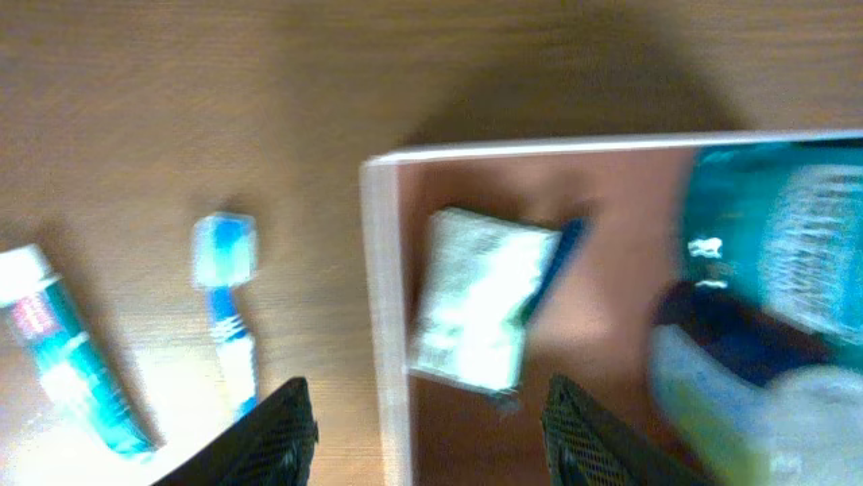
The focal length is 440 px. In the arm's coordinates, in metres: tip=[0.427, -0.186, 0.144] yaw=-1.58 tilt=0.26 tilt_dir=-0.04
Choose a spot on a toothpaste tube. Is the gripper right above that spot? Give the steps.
Toothpaste tube: at (78, 384)
Spot straight below the gripper: (428, 261)
Offset right in the picture ≈ -0.198 m
Offset up in the picture ≈ -0.076 m
Picture right, in the arm's axes = (cos(yaw), sin(yaw)) = (cos(-1.58), sin(-1.58)) = (-0.009, -1.000)
Picture up, in the arm's axes = (-sin(yaw), cos(yaw)) = (1.000, -0.009)
Move = offset right × picture right + offset up × picture up = -0.198 × (-0.009, -1.000) + (-0.076) × (1.000, -0.009) = (-0.074, 0.199) m
New position = tip + move = (0.427, -0.186) + (-0.074, 0.199) = (0.353, 0.013) m
Length of the move = √((-0.074)² + 0.199²) = 0.212 m
Lined up (within 0.02 m)? 0.212 ≥ 0.02, so no
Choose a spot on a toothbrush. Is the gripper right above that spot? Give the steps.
Toothbrush: at (225, 238)
Spot straight below the gripper: (428, 261)
Offset right in the picture ≈ -0.107 m
Offset up in the picture ≈ 0.008 m
Picture right, in the arm's axes = (cos(yaw), sin(yaw)) = (cos(-1.58), sin(-1.58)) = (-0.009, -1.000)
Picture up, in the arm's axes = (-sin(yaw), cos(yaw)) = (1.000, -0.009)
Move = offset right × picture right + offset up × picture up = -0.107 × (-0.009, -1.000) + 0.008 × (1.000, -0.009) = (0.009, 0.107) m
New position = tip + move = (0.427, -0.186) + (0.009, 0.107) = (0.436, -0.079) m
Length of the move = √(0.009² + 0.107²) = 0.107 m
Lined up (within 0.02 m)? 0.107 ≥ 0.02, so no
